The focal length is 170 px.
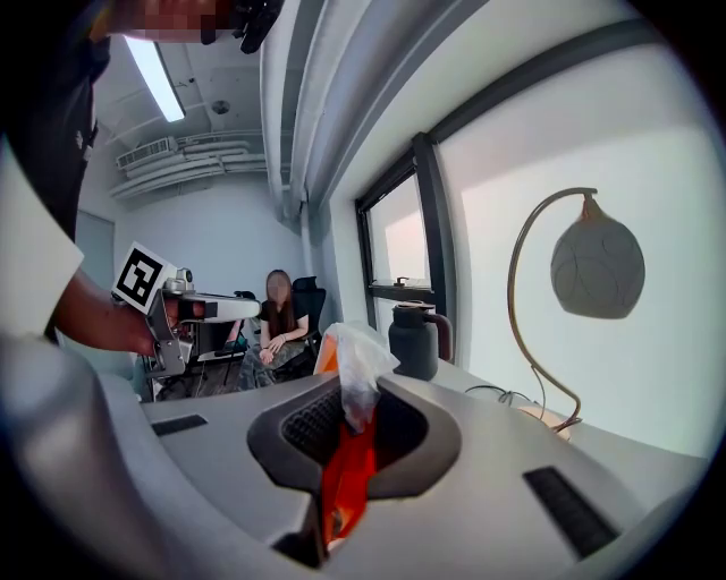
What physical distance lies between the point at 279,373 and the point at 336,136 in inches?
73.07

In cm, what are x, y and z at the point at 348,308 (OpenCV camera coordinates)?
(-13.0, 18.4, 163.7)

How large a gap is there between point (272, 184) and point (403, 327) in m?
1.675

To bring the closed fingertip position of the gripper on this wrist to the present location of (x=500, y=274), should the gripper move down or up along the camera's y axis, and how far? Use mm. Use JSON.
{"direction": "up", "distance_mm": 115}

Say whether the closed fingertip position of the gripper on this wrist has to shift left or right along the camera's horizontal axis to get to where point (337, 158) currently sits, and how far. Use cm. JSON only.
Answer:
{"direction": "left", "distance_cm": 18.9}

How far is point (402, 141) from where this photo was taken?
765 mm

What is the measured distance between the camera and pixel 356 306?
5.464ft

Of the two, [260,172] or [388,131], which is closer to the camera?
[388,131]

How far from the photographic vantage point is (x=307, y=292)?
1.806 metres

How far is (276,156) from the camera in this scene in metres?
0.984

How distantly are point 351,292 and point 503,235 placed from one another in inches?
50.78

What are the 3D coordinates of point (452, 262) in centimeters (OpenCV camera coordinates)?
(44.2, -13.5, 78.3)

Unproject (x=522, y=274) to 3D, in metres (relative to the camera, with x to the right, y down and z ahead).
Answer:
(0.610, -0.057, 0.513)

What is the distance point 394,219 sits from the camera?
3.937 feet

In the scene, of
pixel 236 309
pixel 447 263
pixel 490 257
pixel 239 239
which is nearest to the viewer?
pixel 236 309

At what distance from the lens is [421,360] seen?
0.416 m

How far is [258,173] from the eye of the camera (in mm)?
2063

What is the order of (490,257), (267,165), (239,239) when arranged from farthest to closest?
(239,239), (267,165), (490,257)

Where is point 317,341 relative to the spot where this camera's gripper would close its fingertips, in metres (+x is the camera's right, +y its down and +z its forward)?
(-0.449, 0.472, 1.553)

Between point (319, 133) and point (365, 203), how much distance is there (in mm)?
675

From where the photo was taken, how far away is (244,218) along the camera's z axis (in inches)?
81.21

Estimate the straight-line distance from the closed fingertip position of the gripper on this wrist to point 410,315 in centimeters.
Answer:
34.1

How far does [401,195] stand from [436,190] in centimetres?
39.3

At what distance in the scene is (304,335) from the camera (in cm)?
140.5

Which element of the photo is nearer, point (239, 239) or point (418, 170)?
point (418, 170)

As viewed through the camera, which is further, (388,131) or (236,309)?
(388,131)

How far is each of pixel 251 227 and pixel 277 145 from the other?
1.597 m
